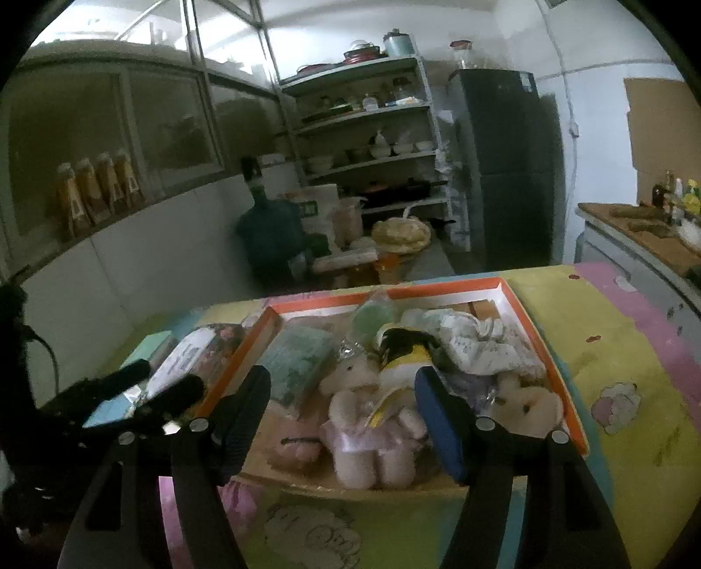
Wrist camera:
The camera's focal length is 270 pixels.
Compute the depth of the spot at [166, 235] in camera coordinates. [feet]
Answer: around 2.1 feet
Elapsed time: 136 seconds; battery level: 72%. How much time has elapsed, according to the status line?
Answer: The elapsed time is 136 seconds.
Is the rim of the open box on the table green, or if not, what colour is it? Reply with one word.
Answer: Orange
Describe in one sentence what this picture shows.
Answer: A gripper reaches towards an open box of soft toys and other items on a colourful patterned tablecloth, in a kitchen-like room with shelves and a tall dark refrigerator.
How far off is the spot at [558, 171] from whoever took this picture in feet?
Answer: around 4.2 feet
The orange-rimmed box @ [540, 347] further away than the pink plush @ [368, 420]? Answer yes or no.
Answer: yes
